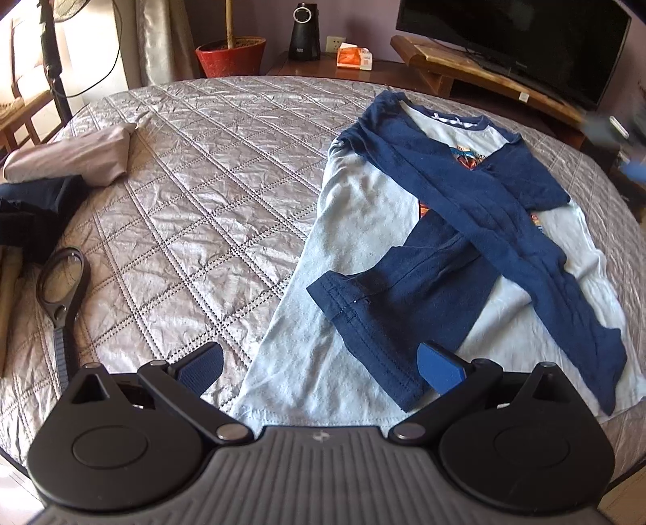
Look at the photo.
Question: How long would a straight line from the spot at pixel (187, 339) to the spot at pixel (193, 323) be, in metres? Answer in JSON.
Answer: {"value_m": 0.012}

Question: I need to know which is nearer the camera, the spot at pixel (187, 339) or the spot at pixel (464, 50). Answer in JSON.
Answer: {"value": "spot at pixel (187, 339)"}

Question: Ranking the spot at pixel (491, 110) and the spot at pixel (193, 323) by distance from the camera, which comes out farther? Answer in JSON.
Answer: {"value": "spot at pixel (491, 110)"}

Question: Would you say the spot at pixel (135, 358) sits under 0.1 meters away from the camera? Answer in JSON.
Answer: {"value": false}

